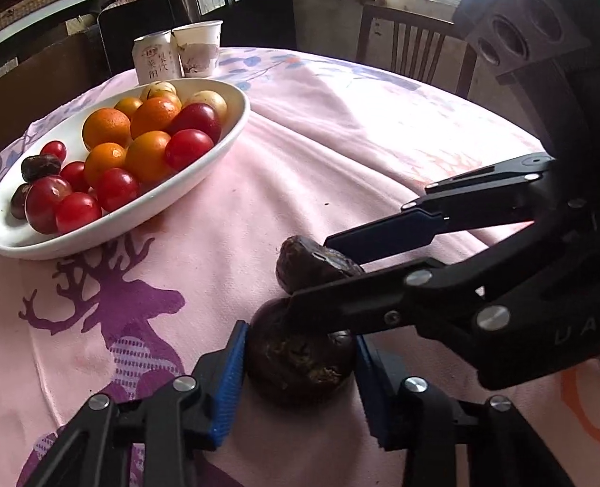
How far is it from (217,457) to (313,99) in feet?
1.029

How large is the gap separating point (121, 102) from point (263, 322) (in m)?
0.261

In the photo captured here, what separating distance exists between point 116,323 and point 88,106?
426 mm

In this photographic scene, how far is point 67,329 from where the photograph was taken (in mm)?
119

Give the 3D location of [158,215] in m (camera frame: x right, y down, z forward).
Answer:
(-0.092, -0.019, 0.175)

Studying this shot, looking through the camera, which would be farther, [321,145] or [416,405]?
[321,145]

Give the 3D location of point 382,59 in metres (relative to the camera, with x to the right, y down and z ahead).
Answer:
(0.251, -0.564, 0.738)

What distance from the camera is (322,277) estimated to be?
11.0 centimetres

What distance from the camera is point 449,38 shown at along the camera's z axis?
1.963ft

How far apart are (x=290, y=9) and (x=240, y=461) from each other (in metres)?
1.672

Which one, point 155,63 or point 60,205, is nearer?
point 60,205

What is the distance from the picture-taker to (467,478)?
7.5 cm

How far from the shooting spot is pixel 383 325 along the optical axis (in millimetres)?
85

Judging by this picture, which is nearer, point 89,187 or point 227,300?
point 227,300

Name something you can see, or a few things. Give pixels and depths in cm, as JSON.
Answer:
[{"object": "drink can", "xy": [156, 56], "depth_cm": 29.9}, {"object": "paper cup", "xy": [198, 47], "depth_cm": 32.8}, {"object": "wooden chair", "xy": [412, 49], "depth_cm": 67.9}, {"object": "white oval plate", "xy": [189, 173], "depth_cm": 14.8}]

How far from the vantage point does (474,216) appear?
12.0 centimetres

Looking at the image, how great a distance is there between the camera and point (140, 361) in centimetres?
11.4

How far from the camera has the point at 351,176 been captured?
20.0cm
